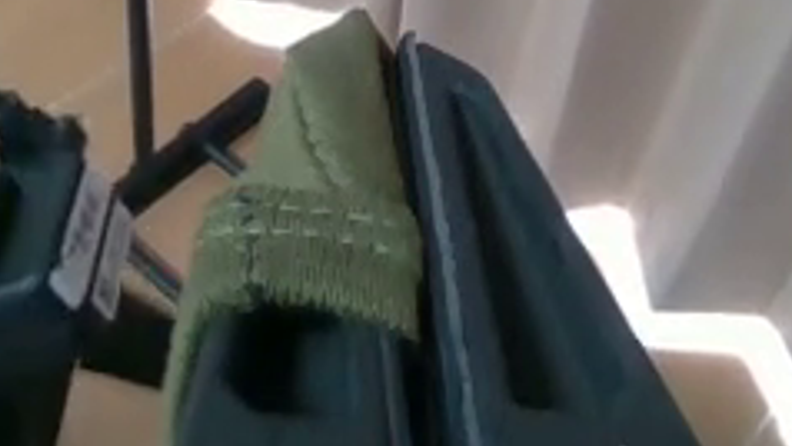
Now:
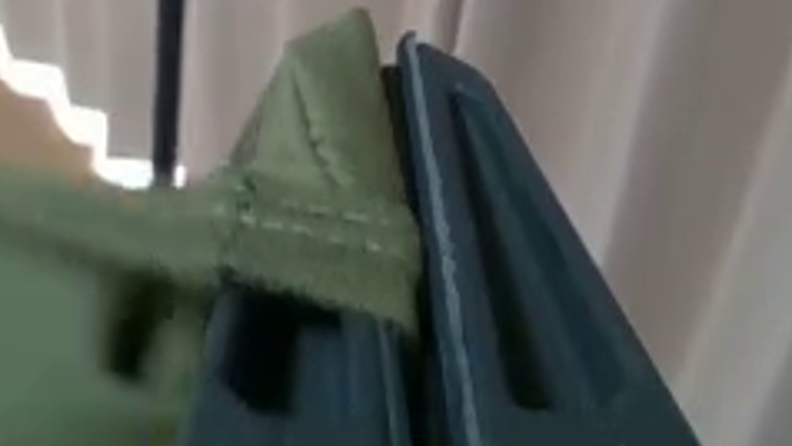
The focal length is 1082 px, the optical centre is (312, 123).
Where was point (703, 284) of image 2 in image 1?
out of view
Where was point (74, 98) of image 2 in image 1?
out of view
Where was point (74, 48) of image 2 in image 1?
out of view
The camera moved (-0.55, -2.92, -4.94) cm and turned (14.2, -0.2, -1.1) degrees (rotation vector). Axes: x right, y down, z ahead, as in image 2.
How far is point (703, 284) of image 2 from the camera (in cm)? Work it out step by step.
Same point in image 1: out of view, so can't triangulate
Estimated depth: about 93.0 cm
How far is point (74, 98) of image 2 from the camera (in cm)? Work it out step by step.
Same point in image 1: out of view, so can't triangulate
Estimated depth: about 153.7 cm
